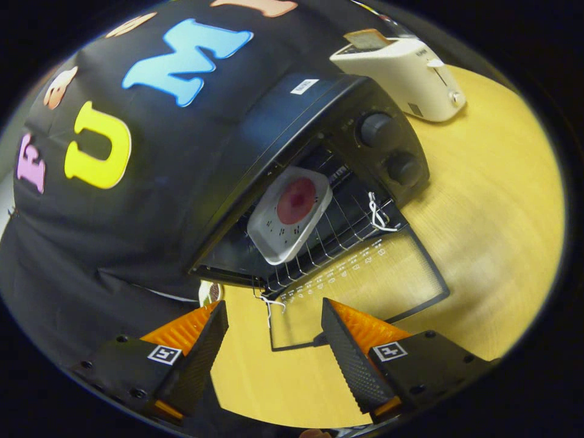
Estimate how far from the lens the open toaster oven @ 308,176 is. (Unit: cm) 30 cm
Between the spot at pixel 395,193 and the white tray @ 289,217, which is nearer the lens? The spot at pixel 395,193
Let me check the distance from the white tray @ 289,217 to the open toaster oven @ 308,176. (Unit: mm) 79 mm
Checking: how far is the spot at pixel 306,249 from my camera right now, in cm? 29 cm
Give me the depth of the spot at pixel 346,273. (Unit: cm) 27 cm
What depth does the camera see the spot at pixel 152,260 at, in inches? 26 in
